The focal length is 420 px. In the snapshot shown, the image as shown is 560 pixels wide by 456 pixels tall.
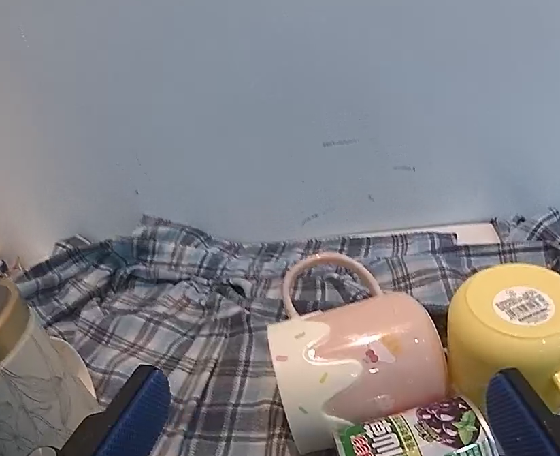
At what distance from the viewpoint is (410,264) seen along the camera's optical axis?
0.350 m

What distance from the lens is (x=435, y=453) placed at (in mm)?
150

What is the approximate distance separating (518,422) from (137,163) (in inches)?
18.67

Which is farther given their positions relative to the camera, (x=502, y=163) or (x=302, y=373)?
(x=502, y=163)

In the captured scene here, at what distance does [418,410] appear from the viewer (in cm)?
17.6

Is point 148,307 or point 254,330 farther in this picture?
point 148,307

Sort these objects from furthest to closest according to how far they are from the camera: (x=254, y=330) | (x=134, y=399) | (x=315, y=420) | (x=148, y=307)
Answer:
1. (x=148, y=307)
2. (x=254, y=330)
3. (x=315, y=420)
4. (x=134, y=399)

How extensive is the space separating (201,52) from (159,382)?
37.7 cm

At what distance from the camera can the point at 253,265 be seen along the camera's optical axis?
0.447m

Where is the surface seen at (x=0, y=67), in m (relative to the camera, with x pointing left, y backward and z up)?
(0.389, -0.452, 0.224)

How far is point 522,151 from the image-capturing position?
38.6 centimetres

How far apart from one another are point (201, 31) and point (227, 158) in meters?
0.143

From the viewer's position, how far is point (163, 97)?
435 millimetres

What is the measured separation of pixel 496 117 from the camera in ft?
1.240

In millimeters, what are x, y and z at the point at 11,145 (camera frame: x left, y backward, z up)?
(382, -499, 121)

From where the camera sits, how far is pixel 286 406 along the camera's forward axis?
19.4cm

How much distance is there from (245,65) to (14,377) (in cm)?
35.8

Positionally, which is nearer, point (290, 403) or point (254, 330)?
point (290, 403)

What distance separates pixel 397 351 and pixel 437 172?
0.898ft

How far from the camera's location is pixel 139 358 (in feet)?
1.128

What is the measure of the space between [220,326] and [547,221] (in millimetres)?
324

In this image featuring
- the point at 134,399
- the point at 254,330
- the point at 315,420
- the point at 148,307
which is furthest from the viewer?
the point at 148,307

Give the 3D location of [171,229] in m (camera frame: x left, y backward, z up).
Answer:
(0.128, -0.483, -0.001)
